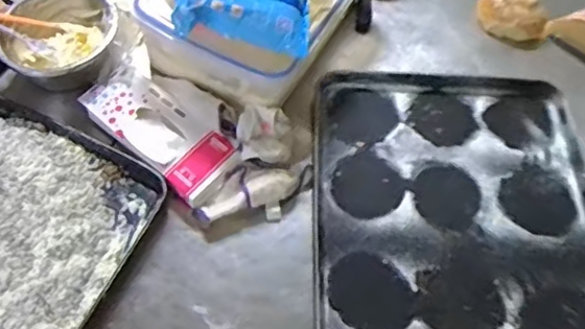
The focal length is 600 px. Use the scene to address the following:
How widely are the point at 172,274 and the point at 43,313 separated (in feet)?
0.607

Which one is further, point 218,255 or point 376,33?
point 376,33

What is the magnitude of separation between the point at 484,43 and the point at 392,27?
0.159 meters

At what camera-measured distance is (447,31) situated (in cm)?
111.3

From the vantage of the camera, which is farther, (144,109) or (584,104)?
(584,104)

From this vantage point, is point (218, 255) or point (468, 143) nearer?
point (218, 255)

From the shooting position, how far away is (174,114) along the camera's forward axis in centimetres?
93.8

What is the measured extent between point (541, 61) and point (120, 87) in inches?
28.41

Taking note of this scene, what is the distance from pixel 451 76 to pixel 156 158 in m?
0.523

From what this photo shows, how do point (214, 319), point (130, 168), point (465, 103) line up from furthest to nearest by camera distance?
point (465, 103), point (130, 168), point (214, 319)

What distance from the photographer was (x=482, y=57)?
1.092m

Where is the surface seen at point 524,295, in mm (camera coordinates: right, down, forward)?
(301, 169, 873)

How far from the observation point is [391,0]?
114.1 cm

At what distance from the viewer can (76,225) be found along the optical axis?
83.4cm

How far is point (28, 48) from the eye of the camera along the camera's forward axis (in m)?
0.952

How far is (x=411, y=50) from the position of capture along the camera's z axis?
42.79 inches

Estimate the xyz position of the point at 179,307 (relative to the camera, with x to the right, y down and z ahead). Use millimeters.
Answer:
(-159, 196, 830)

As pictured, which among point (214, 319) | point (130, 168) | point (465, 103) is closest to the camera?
point (214, 319)

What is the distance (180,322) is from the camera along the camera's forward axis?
2.686ft

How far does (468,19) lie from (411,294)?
0.537 m

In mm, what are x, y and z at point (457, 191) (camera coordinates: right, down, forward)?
(238, 37, 949)

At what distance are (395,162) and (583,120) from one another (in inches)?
11.91

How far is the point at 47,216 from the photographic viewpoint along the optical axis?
83.2cm
